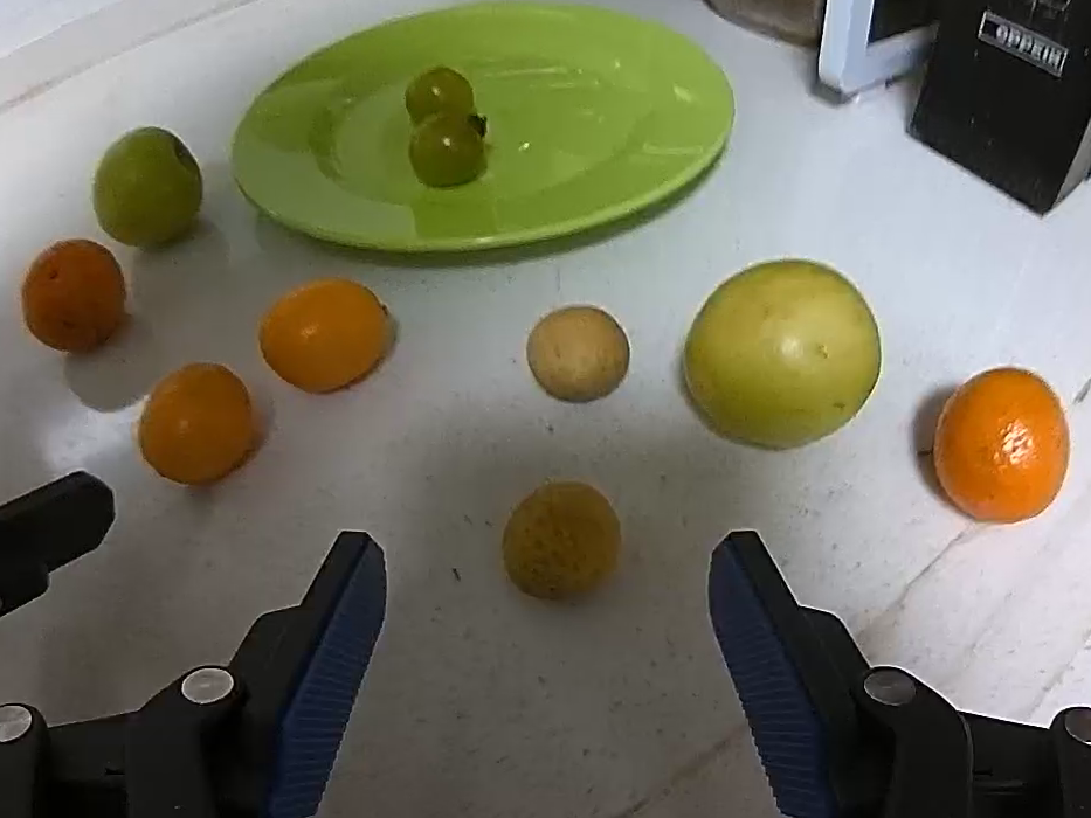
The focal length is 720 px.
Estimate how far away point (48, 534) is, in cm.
11.3
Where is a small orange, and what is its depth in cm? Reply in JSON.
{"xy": [1001, 442], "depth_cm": 15.0}
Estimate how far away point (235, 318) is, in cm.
23.7
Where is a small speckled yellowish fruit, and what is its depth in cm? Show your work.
Position in the image: (566, 531)
Opposite edges: (502, 541), (620, 541)
Size in the image = 620 − 502 = 118 px
Real size ≈ 2.6 cm
Depth = focal length × real size ÷ size in the image = 720 × 2.6 ÷ 118 = 15.9 cm
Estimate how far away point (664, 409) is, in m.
0.20
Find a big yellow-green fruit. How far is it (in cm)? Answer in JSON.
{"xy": [780, 362], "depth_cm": 16.3}
